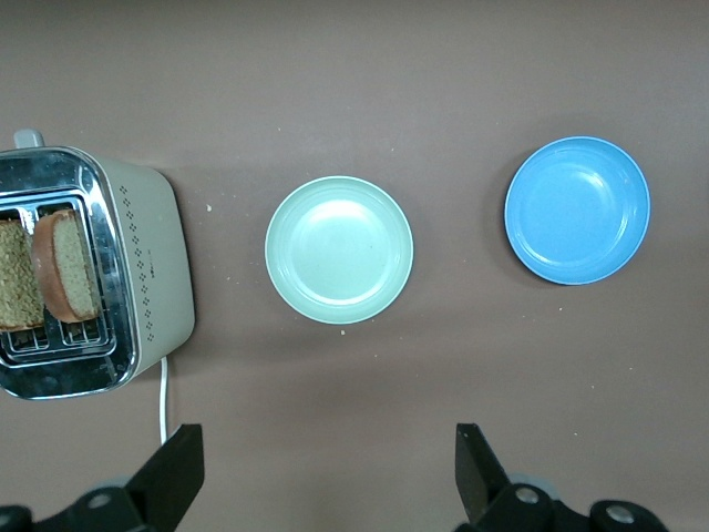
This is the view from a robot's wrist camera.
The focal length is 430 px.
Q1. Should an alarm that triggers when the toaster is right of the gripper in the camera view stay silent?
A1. yes

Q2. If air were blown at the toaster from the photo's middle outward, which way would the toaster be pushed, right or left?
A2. left

